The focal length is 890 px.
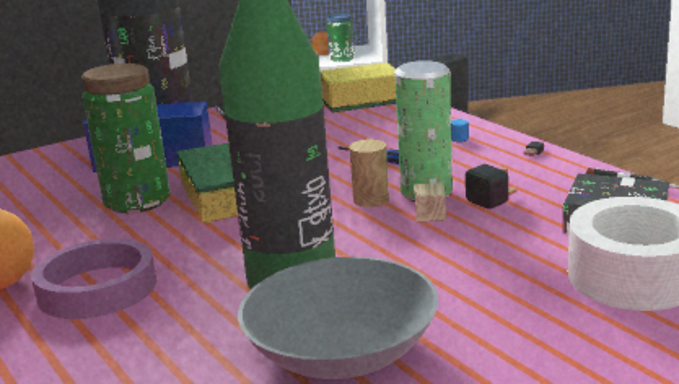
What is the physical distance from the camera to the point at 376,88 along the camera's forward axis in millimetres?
1171

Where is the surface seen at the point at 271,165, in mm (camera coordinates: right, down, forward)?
(-51, -20, 688)

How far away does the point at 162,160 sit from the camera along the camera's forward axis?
913 millimetres

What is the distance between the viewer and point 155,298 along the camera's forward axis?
75.1 centimetres

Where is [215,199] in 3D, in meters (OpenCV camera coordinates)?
(-0.116, 0.007, 0.872)

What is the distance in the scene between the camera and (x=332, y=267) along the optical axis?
2.298 feet

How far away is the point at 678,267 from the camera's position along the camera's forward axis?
65.4 cm

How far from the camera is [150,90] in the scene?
88.6 centimetres

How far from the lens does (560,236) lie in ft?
2.604

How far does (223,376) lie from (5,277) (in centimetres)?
23.3

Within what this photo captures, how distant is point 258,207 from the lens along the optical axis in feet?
2.316

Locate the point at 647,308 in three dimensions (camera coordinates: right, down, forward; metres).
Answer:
(0.239, 0.091, 0.666)

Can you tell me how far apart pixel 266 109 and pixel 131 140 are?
0.831 ft

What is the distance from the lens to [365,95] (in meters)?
1.170
